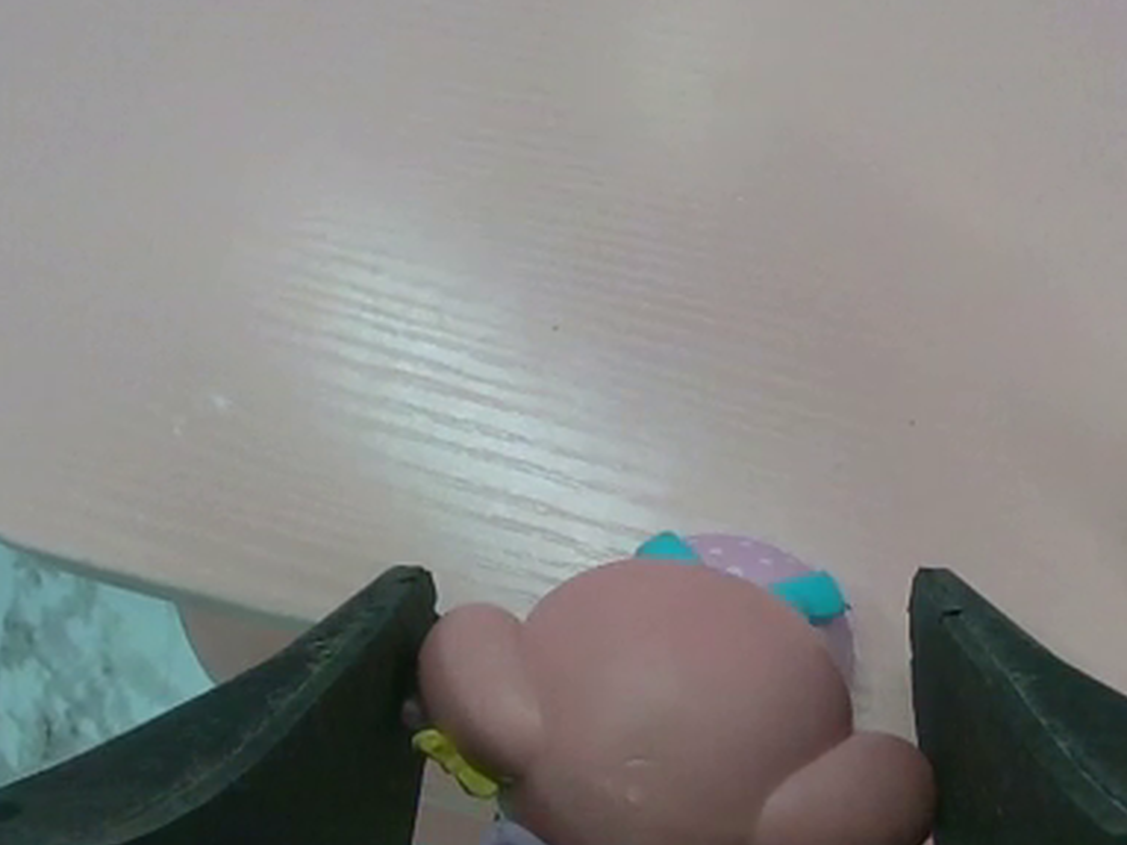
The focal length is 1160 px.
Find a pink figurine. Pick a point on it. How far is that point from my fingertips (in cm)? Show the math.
Where the fingertips would meet: at (675, 595), depth ~ 14.9 cm
Pink figurine: at (687, 775), depth ~ 11.6 cm
Ahead = object depth - fingertip depth = 11.6 - 14.9 = -3.3 cm
Right of the fingertips ~ 0.2 cm
Down from the fingertips ~ 1.4 cm
Distance = sqrt(ahead**2 + right**2 + down**2) = sqrt((-3.3)**2 + 0.2**2 + 1.4**2) = 3.6 cm
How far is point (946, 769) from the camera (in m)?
0.12
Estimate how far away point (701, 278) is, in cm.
19.8
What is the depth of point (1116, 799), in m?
0.07
